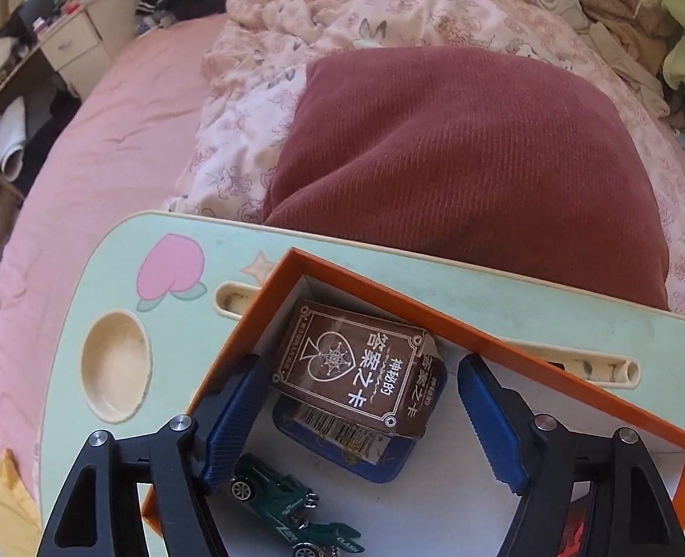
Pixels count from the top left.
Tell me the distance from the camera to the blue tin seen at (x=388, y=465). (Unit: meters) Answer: 0.119 m
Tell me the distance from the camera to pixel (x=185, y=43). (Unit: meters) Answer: 0.668 m
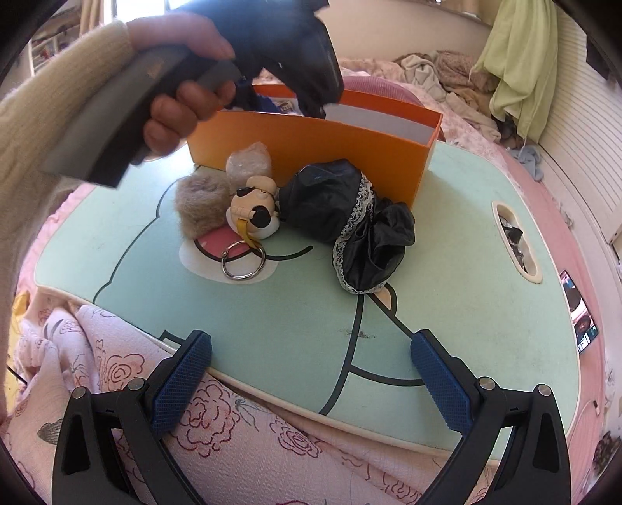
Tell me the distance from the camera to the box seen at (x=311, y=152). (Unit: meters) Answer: 0.165 m
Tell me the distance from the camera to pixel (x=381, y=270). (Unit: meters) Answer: 0.137 m
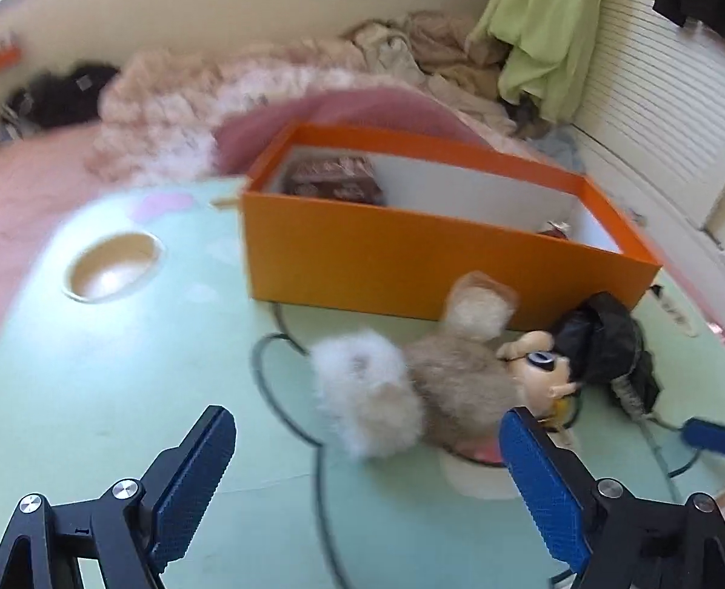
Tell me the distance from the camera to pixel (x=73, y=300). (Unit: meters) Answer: 0.207 m
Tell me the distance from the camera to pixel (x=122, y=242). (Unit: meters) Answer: 0.257 m
